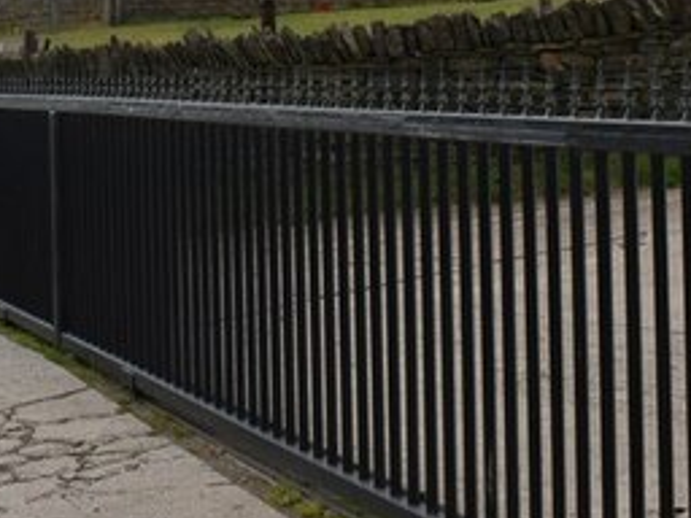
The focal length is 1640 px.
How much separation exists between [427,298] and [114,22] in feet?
110

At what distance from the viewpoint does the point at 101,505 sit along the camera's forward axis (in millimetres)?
5426

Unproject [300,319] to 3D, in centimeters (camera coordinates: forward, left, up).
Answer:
(550, 15, -20)

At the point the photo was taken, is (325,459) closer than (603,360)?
No

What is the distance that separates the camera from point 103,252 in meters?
7.24

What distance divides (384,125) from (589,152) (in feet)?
3.06

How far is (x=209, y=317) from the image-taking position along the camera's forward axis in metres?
6.19

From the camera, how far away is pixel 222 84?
245 inches

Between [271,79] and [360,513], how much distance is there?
1680mm

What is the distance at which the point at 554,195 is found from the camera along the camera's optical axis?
402 cm

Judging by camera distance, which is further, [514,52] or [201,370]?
[514,52]

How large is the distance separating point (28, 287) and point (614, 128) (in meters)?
5.09

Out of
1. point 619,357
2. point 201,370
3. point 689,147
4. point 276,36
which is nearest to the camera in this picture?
point 689,147

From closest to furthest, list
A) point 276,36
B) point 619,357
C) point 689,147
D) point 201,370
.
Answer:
point 689,147 < point 201,370 < point 619,357 < point 276,36

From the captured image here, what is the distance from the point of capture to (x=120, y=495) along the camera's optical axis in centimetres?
555

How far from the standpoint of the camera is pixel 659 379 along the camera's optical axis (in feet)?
12.5

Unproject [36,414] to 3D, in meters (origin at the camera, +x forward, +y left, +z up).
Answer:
(6.77, 1.28, -0.64)

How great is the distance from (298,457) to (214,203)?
3.56 ft

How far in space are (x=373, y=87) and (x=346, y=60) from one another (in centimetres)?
795

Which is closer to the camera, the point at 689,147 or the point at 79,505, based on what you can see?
the point at 689,147

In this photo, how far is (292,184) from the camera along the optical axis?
5476mm

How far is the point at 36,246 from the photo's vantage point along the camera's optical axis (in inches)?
323

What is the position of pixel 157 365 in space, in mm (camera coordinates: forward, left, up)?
(6718, 771, -437)
